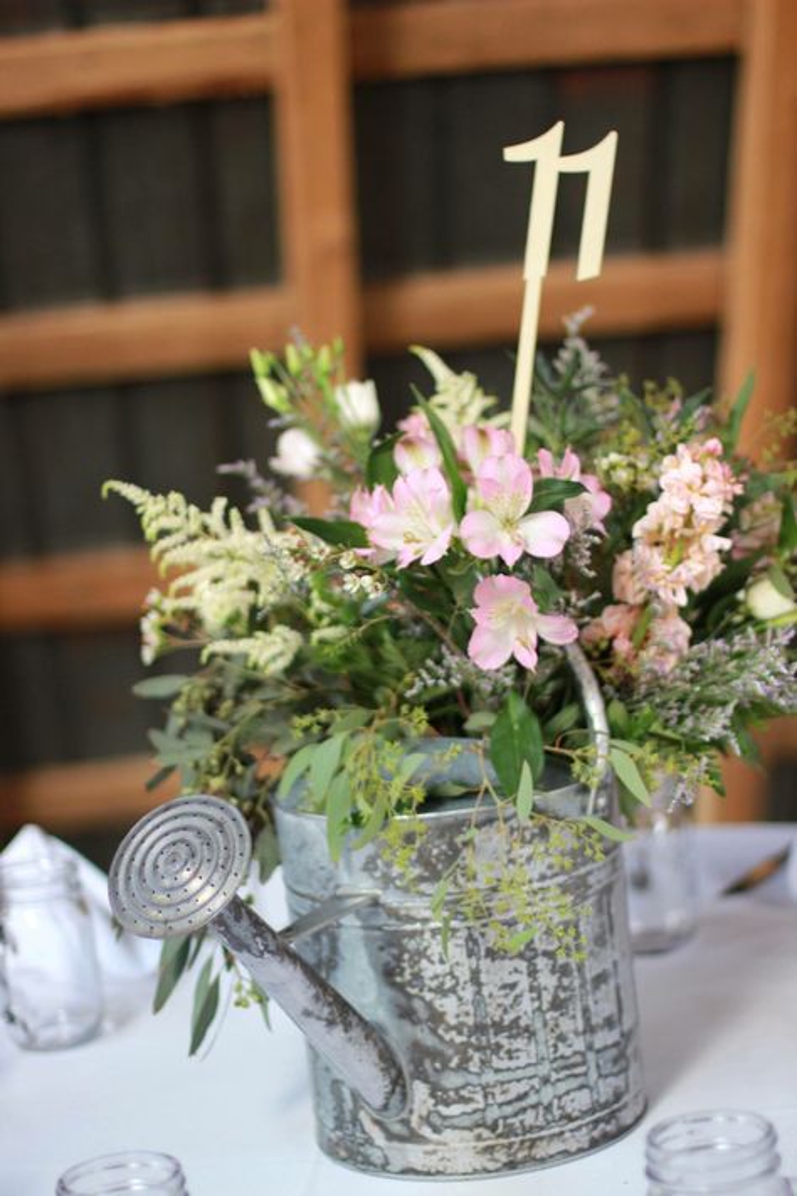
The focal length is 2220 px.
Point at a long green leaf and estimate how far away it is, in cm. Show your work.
Pixel: (446, 456)
Opposite edges: (419, 394), (464, 512)
Size in pixels = √((464 − 419)² + (512 − 394)²) = 126 px
Real size ≈ 6.5 cm
Distance = focal length × real size / size in pixels = 2220 × 6.5 / 126 = 114.5 cm
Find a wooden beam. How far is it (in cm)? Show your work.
Pixel: (503, 293)
Opposite edges: (365, 317), (722, 286)
Size in pixels = √((722 − 365)² + (317 − 286)²) = 358 px
Real size ≈ 45.8 cm
Distance = focal length × real size / size in pixels = 2220 × 45.8 / 358 = 284.0 cm
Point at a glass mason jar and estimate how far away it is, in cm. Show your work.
Pixel: (661, 873)
Opposite edges: (659, 951), (666, 777)
Size in pixels = √((666 − 659)² + (951 − 777)²) = 174 px
Real size ≈ 12.2 cm
Distance = focal length × real size / size in pixels = 2220 × 12.2 / 174 = 155.7 cm
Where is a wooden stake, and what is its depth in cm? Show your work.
Pixel: (542, 239)
Opposite edges: (518, 451), (562, 121)
Size in pixels = √((562 − 518)² + (451 − 121)²) = 333 px
Real size ≈ 18.1 cm
Distance = focal length × real size / size in pixels = 2220 × 18.1 / 333 = 120.7 cm
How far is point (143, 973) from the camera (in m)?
1.545
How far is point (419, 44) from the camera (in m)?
2.739
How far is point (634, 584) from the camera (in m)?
1.203
